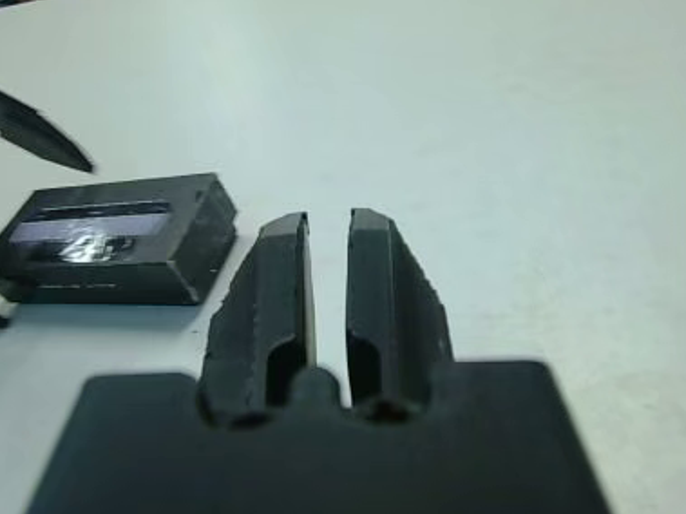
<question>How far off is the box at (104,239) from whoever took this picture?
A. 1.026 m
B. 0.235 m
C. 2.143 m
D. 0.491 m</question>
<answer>B.</answer>
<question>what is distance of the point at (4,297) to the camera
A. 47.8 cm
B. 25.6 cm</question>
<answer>B.</answer>
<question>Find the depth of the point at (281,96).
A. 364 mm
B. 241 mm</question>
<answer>A.</answer>
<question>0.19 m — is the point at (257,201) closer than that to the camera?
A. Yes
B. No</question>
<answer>B.</answer>
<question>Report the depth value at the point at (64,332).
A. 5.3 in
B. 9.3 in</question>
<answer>B.</answer>
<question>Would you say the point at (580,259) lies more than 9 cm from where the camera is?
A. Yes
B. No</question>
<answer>A.</answer>
